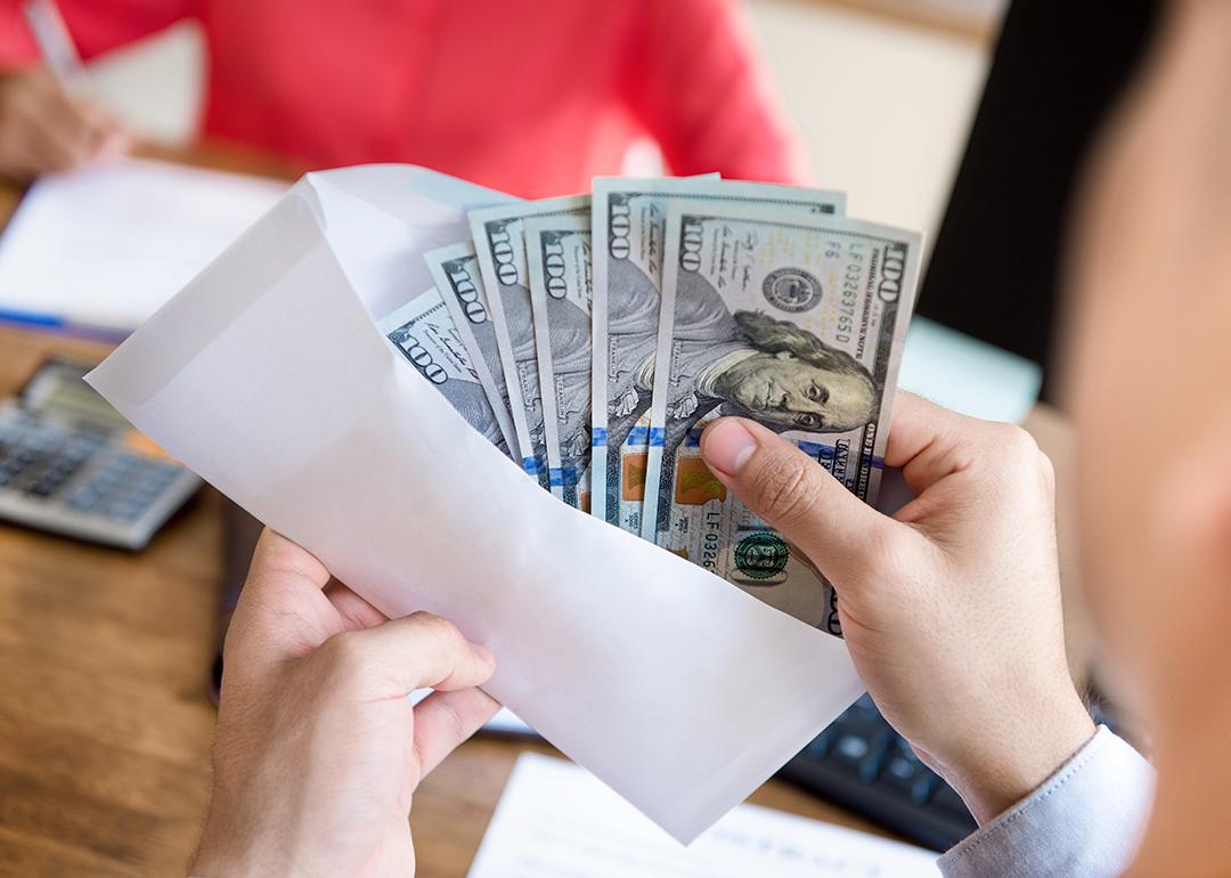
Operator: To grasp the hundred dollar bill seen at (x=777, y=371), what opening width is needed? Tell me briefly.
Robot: That'd be about 6.2 centimetres.
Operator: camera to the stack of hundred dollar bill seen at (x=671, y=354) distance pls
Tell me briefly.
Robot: About 47.7 centimetres from the camera.
